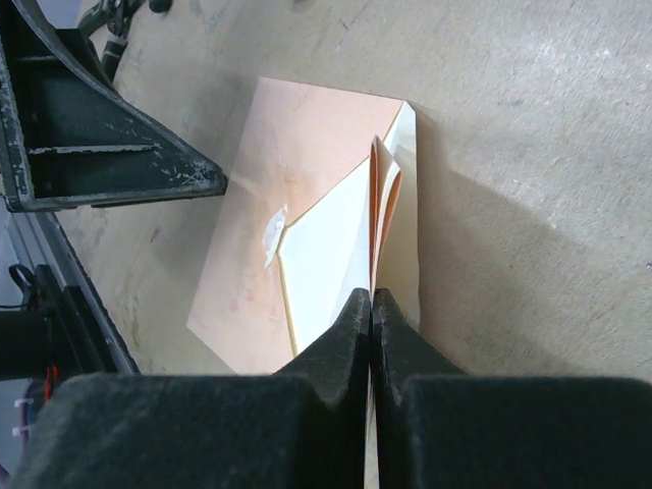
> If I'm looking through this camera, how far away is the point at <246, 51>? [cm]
Measured from the camera, the point at <246, 51> is 28.3 centimeters away.
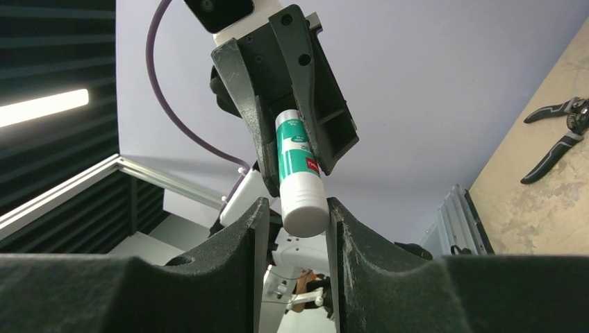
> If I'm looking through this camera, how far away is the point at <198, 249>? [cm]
Measured from the camera, the point at <198, 249> is 8.4 centimeters away.
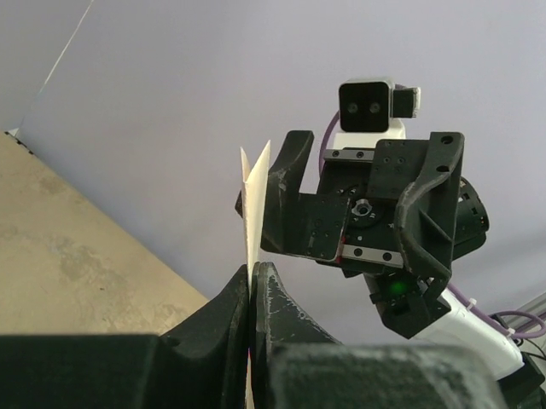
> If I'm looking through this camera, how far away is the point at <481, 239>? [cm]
Measured from the camera, the point at <481, 239> is 34.1 centimeters away.
